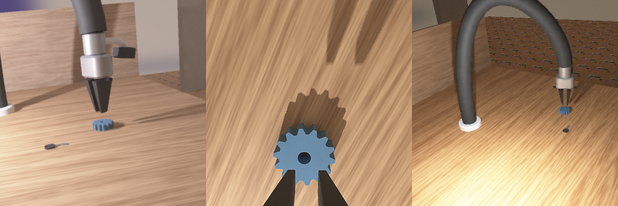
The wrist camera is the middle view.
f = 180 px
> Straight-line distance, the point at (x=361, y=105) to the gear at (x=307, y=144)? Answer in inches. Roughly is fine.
It's about 2 inches.
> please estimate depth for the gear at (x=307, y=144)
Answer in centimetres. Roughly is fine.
About 14 centimetres.
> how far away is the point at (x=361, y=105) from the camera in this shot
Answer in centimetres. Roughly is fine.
Roughly 14 centimetres from the viewpoint.
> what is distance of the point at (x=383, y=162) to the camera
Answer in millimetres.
Roughly 155 millimetres from the viewpoint.
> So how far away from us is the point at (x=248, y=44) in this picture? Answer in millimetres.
It's 135 millimetres away.
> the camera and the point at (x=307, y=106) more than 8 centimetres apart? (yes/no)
yes
